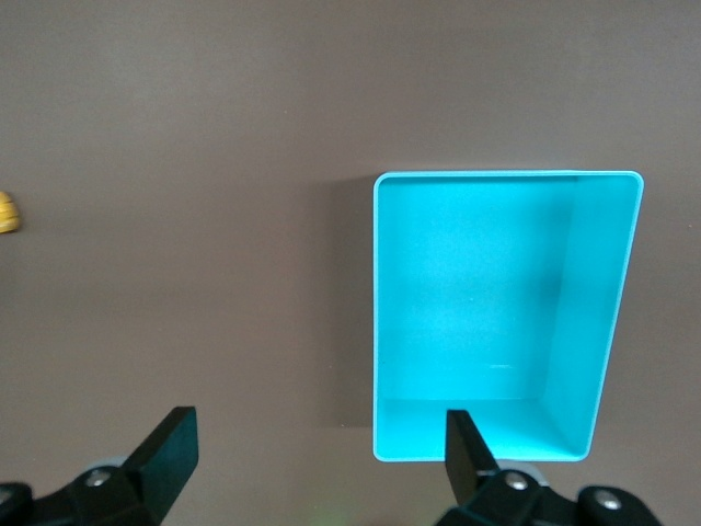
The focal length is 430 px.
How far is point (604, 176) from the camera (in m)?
0.427
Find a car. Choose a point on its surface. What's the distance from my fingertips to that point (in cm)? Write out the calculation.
Where the fingertips would meet: pixel (325, 419), depth ≈ 16.4 cm
Car: pixel (7, 214), depth ≈ 48.9 cm
Forward = object depth - fingertip depth = 48.9 - 16.4 = 32.5 cm
Right of the fingertips ≈ -39.2 cm
Down from the fingertips ≈ -11.9 cm
Distance = sqrt(forward^2 + right^2 + down^2) = sqrt(32.5^2 + (-39.2)^2 + (-11.9)^2) = 52.3 cm
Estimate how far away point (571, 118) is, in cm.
45.8
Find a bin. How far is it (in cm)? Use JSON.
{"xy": [613, 308], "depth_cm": 41.6}
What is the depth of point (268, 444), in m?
0.590
